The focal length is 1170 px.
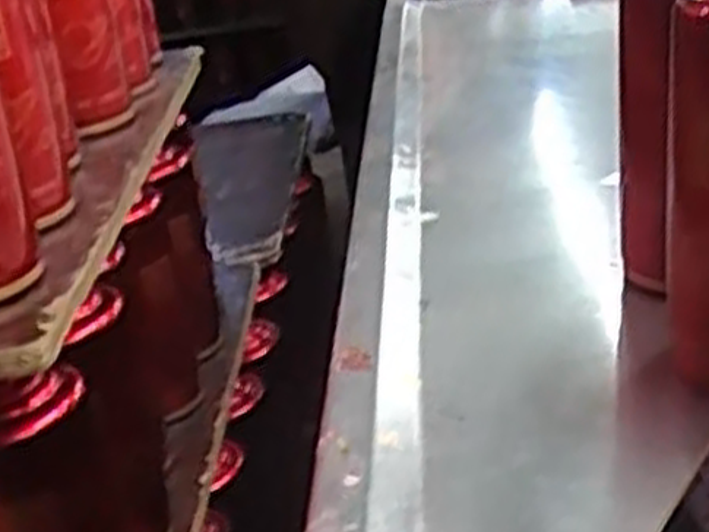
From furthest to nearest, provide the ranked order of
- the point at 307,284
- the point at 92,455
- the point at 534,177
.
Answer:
1. the point at 534,177
2. the point at 307,284
3. the point at 92,455

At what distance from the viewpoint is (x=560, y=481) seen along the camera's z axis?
47.2cm

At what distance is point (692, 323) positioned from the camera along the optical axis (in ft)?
1.75

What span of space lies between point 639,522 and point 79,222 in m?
0.37

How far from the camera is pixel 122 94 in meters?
0.80

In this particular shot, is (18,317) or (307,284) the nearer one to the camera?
(18,317)

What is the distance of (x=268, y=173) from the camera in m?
1.33

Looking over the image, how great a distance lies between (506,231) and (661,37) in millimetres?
1257

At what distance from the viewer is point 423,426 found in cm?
52.3

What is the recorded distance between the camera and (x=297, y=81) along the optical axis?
1.93 meters

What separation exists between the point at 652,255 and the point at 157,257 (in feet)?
1.06

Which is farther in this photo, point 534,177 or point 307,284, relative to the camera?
point 534,177

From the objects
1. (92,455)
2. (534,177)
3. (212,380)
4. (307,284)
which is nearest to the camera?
(92,455)

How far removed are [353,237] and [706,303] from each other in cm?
23.0

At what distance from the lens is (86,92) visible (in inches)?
30.33

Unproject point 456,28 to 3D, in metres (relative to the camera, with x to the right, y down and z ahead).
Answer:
(0.106, -0.244, 1.236)

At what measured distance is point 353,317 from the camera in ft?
2.16

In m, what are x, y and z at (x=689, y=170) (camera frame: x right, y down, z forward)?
(0.139, -0.039, 0.491)

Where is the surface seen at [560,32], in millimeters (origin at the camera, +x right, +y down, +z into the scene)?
(212, -239, 1231)

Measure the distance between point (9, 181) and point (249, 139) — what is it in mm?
874

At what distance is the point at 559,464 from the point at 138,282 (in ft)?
1.23

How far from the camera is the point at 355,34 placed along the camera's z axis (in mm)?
1420
